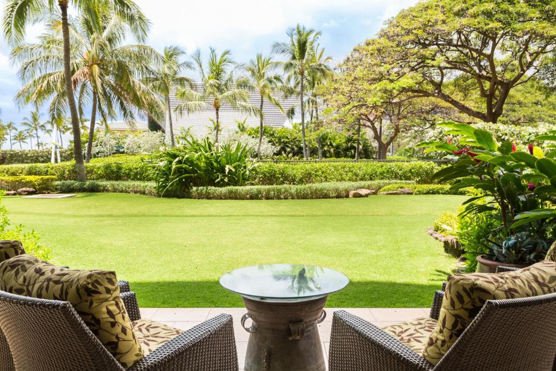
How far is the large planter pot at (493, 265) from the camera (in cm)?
288.9
